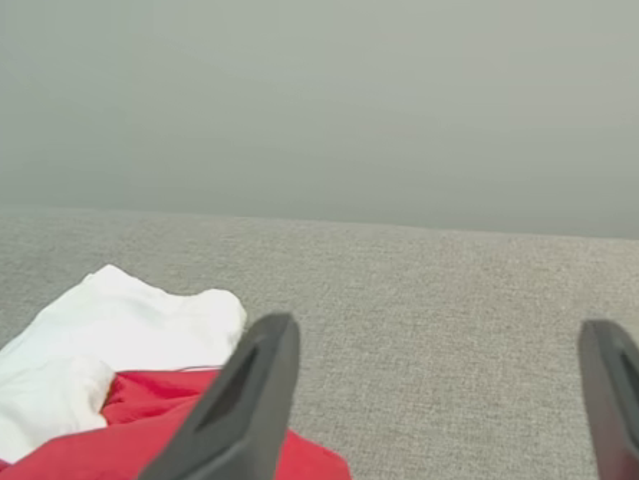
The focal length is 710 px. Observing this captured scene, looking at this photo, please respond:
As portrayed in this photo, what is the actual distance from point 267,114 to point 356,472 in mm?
483

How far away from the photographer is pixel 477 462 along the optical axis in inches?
11.29

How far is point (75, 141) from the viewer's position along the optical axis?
81.9 cm

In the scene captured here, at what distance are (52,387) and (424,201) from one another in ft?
1.546

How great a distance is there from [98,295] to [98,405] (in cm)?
12.1

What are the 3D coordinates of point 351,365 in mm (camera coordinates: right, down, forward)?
(16, 62, 347)

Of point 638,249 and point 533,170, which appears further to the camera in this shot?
point 533,170

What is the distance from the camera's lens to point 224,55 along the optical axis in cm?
69.5

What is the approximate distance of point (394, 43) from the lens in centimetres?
63.1

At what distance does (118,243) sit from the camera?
491mm

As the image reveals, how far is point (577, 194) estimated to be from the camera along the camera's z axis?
647mm

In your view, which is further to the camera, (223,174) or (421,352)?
(223,174)

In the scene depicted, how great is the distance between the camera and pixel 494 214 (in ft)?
2.255

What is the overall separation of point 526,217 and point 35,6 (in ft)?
1.728

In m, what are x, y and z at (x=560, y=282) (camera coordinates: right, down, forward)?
(0.143, 0.025, 0.401)

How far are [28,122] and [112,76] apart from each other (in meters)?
0.138

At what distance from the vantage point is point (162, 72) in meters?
0.730

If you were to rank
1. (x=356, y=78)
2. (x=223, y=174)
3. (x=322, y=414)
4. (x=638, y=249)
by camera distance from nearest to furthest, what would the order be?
1. (x=322, y=414)
2. (x=638, y=249)
3. (x=356, y=78)
4. (x=223, y=174)

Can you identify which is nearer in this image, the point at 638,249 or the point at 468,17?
the point at 638,249

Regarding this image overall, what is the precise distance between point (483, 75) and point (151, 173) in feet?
1.262

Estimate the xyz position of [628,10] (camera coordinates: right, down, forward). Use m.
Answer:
(0.250, -0.186, 0.550)

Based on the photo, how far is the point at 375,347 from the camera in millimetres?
358

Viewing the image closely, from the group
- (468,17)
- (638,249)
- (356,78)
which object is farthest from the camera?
(356,78)
